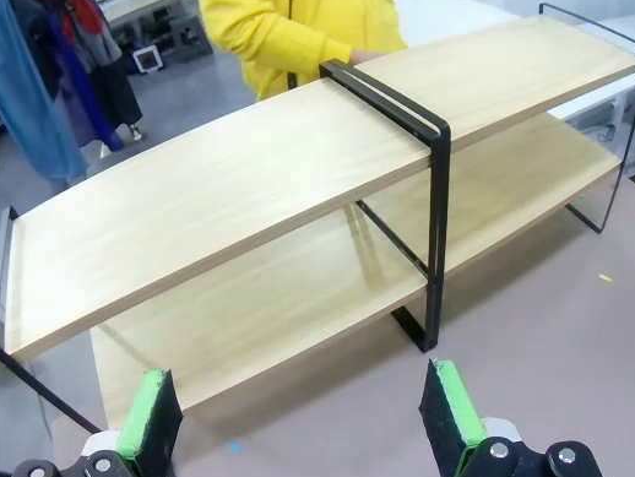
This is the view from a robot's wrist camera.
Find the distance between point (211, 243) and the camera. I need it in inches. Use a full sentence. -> In this image, the depth of point (211, 243) is roughly 13.3 in.
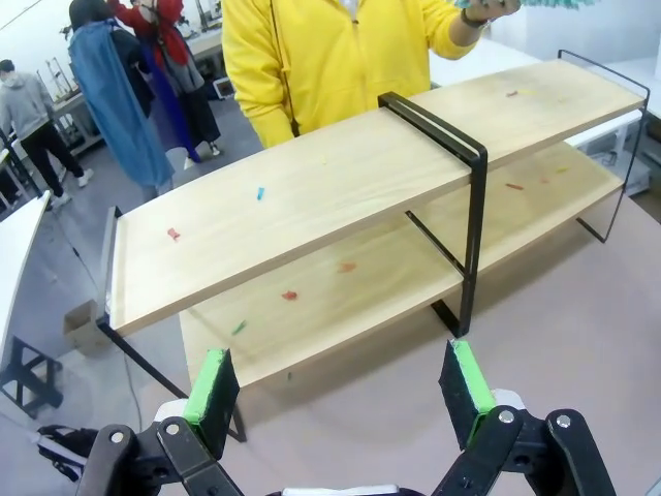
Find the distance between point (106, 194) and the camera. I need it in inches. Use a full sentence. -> In this image, the depth of point (106, 194) is roughly 110.9 in.
